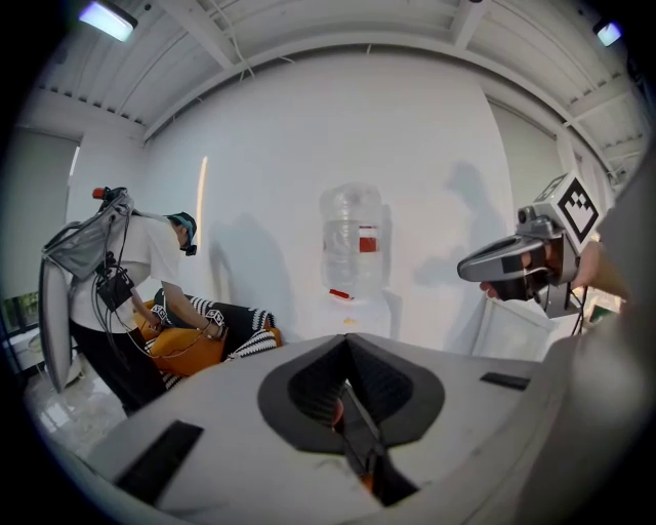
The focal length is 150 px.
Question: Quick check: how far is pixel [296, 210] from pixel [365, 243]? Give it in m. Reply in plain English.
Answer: My estimate is 0.503 m.

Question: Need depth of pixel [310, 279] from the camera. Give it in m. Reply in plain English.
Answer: Maybe 0.890 m.

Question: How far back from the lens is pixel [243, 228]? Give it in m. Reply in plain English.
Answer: About 0.918 m from the camera.

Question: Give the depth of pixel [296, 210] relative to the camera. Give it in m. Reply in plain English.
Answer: The camera is 0.860 m from pixel [296, 210].

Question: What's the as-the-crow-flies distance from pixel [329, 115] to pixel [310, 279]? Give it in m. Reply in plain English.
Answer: Estimated: 1.041 m.

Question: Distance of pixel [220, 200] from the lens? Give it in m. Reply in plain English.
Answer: Roughly 0.924 m.

